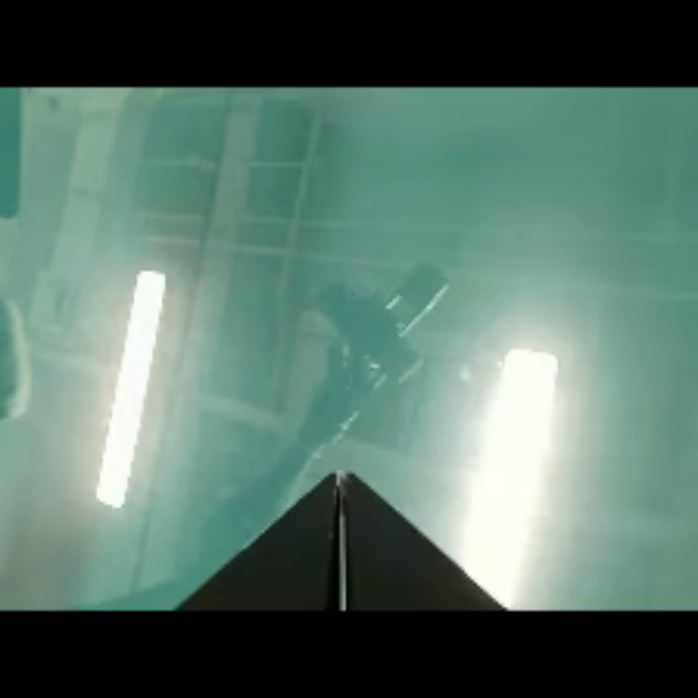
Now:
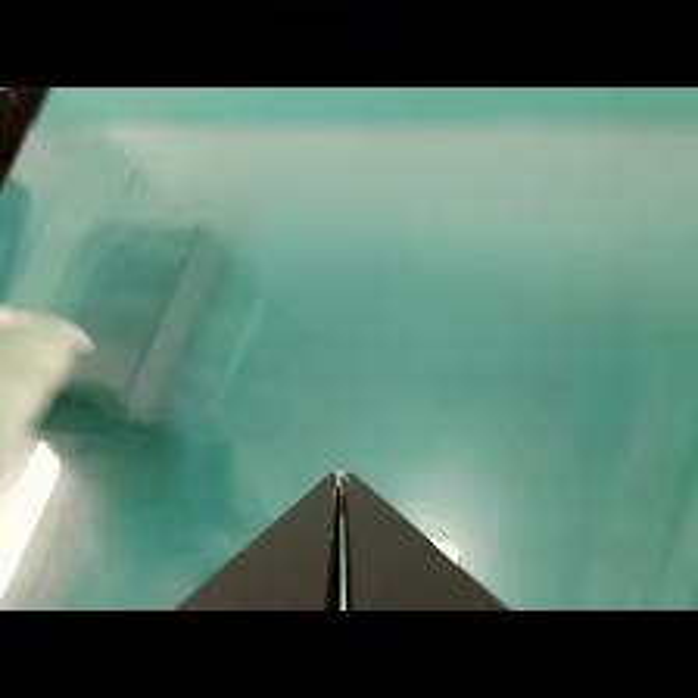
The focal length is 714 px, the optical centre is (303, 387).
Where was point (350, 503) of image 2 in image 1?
on the gripper
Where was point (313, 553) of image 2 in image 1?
on the gripper
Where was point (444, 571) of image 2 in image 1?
on the gripper
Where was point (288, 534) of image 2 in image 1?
on the gripper
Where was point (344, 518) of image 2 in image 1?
on the gripper
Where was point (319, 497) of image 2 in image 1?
on the gripper
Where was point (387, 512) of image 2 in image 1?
on the gripper
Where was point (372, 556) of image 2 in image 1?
on the gripper
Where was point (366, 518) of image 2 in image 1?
on the gripper
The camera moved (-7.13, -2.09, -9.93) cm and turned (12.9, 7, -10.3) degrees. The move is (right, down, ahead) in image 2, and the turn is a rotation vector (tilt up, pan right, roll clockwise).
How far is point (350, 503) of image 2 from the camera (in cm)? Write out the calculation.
Match in image 1: it moves with the camera, so can't triangulate
Estimated depth ≈ 14.7 cm
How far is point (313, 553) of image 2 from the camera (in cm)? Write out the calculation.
Match in image 1: it moves with the camera, so can't triangulate
Estimated depth ≈ 12.3 cm
